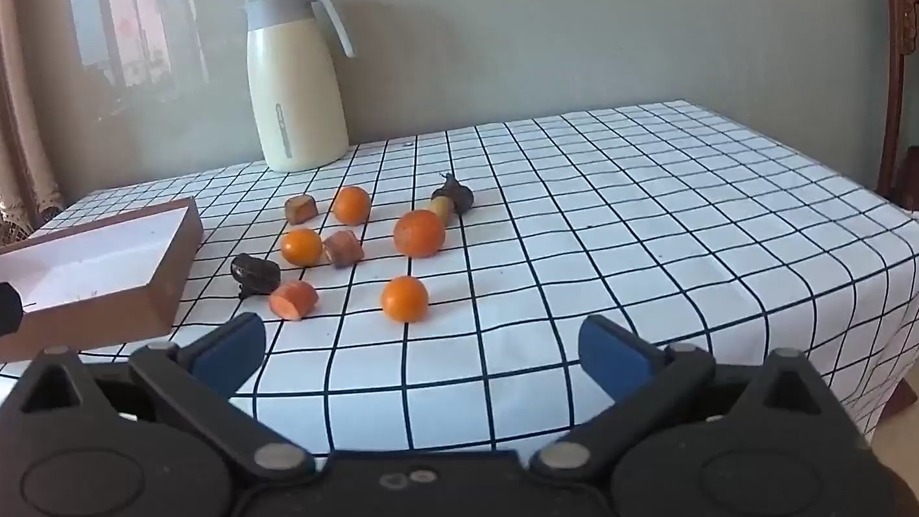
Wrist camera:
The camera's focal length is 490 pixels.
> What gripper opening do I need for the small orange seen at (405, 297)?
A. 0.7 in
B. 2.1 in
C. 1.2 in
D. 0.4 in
C.
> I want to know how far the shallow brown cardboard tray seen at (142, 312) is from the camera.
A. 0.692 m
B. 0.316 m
B.
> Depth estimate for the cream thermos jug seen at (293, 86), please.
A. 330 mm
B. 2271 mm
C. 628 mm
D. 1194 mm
C.
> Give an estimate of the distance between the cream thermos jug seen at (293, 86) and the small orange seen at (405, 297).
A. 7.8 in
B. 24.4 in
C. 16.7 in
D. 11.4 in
C.
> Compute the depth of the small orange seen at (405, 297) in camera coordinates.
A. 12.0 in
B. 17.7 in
A.
